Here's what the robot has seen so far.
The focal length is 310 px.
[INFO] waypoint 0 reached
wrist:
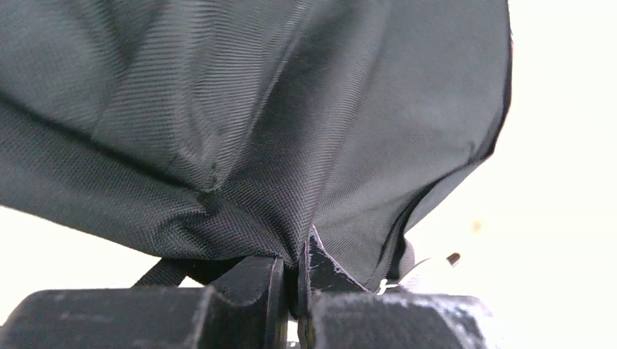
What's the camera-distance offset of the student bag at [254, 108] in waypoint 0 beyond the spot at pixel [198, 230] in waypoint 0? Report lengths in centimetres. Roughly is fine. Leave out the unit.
2
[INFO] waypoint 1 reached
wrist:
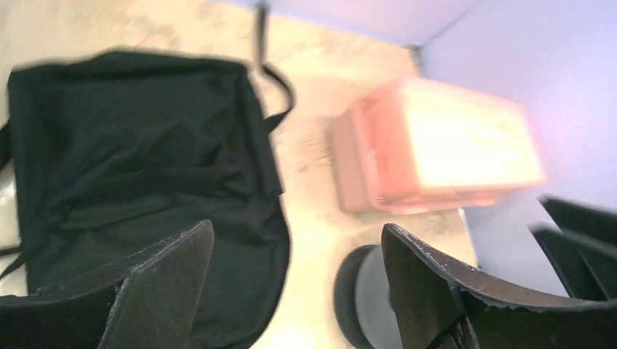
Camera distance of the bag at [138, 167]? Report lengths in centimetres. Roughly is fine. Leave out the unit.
36
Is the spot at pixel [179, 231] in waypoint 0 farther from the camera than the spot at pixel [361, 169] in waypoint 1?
no
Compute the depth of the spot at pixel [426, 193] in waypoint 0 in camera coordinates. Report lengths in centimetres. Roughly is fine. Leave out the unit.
24
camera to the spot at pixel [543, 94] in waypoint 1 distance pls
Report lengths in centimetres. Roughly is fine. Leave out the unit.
71
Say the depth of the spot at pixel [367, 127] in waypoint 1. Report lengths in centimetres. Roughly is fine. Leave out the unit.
55
